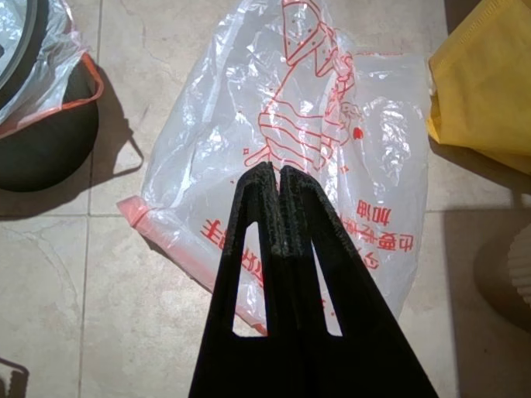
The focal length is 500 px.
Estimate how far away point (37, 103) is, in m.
0.474
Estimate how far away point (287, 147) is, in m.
0.629
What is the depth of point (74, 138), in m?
0.632
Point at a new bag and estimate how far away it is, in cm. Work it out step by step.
Pixel: (299, 98)
Endpoints: (191, 72), (426, 202)
Apparent size = √((426 - 191)² + (202 - 72)²) = 269 px
True size ≈ 32.9 cm
Distance from the camera = focal length · true size / apparent size = 500 · 32.9 / 269 = 61.2 cm
